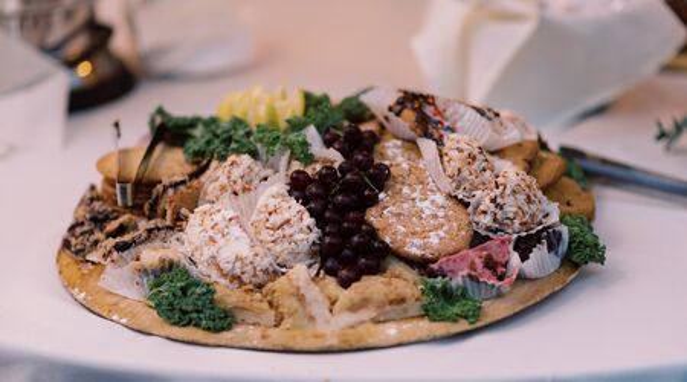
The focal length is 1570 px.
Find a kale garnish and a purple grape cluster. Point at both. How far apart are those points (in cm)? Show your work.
Kale garnish: at (187, 301), depth ~ 113.4 cm
Purple grape cluster: at (345, 205), depth ~ 118.8 cm
Difference in the image plane ~ 13.3 cm
Depth difference = 118.8 - 113.4 = 5.4 cm
Distance = sqrt(difference in the image plane**2 + depth difference**2) = sqrt(13.3**2 + 5.4**2) = 14.4 cm
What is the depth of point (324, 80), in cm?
175.6
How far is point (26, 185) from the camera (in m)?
1.435
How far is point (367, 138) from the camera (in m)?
1.279
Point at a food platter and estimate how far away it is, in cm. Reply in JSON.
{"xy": [327, 222], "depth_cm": 118.0}
